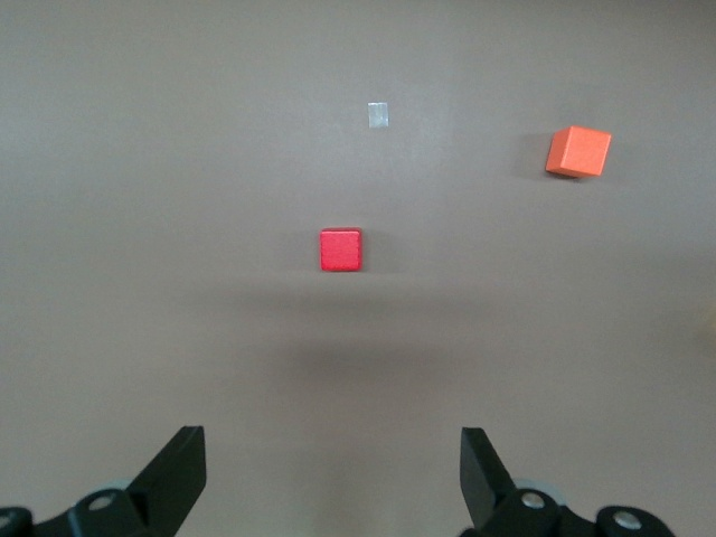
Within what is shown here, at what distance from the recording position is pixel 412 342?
1.953ft

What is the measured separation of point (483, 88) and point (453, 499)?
1.875 feet

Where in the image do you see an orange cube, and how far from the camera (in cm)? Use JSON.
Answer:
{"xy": [578, 151], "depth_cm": 50.4}

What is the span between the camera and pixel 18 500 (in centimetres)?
65.2

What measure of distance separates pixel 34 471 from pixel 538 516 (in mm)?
797

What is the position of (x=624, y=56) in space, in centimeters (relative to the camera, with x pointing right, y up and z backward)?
(32.3, 26.6, -52.6)

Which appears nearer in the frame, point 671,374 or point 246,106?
point 246,106

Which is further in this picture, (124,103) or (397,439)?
(397,439)

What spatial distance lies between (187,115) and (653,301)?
26.02 inches

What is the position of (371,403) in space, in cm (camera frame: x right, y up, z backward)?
(1.5, -18.3, -61.1)

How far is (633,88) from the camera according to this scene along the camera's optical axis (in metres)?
0.533

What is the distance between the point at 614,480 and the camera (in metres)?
0.623

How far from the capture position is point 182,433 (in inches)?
5.95

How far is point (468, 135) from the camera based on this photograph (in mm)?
547

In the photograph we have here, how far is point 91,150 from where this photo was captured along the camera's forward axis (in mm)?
561

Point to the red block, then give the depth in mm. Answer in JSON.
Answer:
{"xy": [341, 250], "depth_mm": 525}

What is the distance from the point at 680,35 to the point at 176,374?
0.783 meters

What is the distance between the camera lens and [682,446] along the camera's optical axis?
612 millimetres

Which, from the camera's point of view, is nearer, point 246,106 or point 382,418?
point 246,106
